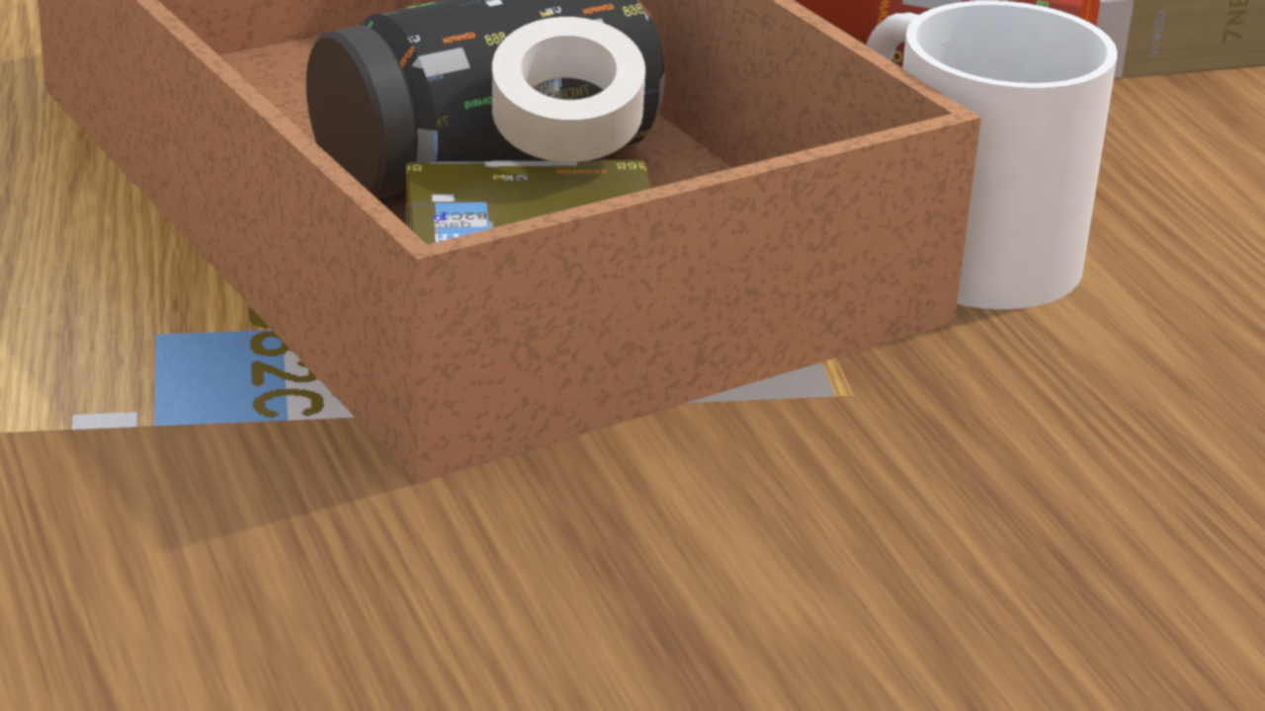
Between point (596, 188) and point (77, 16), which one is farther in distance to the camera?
point (77, 16)

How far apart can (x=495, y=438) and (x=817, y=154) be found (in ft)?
0.43

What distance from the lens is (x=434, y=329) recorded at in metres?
0.71

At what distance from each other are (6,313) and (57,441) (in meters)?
0.08

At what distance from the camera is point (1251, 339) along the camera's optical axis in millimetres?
826

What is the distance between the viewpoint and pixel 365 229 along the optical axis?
719 millimetres

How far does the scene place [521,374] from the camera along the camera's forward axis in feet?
2.41

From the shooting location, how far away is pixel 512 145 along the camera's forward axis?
0.86 m

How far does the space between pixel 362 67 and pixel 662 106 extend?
14.7 centimetres

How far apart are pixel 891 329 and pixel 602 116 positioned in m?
0.12

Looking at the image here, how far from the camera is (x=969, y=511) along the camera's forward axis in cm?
73.3

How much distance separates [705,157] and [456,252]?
0.765 feet

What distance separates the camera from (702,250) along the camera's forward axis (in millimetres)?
749

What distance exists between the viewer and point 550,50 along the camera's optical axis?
0.84 meters

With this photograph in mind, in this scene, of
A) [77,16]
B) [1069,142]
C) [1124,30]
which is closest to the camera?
[1069,142]

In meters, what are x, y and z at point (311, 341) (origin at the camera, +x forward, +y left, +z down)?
(0.775, 0.099, -0.004)

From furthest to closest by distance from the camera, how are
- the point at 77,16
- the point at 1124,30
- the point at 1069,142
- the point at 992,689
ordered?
the point at 1124,30 > the point at 77,16 > the point at 1069,142 > the point at 992,689

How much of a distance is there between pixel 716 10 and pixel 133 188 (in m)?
0.21

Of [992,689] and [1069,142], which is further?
[1069,142]

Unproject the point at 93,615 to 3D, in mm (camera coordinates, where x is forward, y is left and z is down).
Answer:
(671, 145, 70)

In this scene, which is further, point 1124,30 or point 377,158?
point 1124,30

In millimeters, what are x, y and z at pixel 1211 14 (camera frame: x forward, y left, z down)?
(995, -230, -136)

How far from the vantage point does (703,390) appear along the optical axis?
77.7 centimetres
